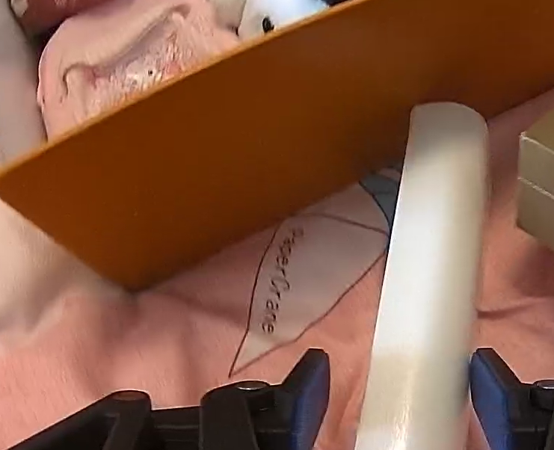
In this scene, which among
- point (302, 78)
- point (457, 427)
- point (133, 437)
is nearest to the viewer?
point (133, 437)

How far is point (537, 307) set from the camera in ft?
0.64

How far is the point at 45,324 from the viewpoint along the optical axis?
0.629 ft

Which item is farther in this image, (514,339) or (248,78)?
(514,339)

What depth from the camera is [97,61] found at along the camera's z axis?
0.20 meters

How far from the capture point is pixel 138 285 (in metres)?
0.22

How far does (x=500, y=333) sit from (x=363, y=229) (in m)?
0.07

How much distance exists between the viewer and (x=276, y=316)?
0.21 metres

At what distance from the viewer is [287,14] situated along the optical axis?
179 millimetres

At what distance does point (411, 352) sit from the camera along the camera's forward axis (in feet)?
0.46

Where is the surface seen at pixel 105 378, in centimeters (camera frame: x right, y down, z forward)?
(-6.2, 5.2, 18.4)

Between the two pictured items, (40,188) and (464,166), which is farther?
(464,166)

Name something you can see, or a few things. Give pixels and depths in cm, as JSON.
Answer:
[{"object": "orange box", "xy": [253, 118], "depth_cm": 16.5}, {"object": "white tube", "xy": [439, 208], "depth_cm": 16.1}]

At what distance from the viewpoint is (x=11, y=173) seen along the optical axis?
0.444 ft

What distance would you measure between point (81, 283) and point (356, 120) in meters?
0.12

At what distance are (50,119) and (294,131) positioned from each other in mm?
97

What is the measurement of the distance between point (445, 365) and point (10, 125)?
151 millimetres

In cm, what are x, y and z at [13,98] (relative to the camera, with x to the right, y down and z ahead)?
(-9.7, -4.4, 18.2)
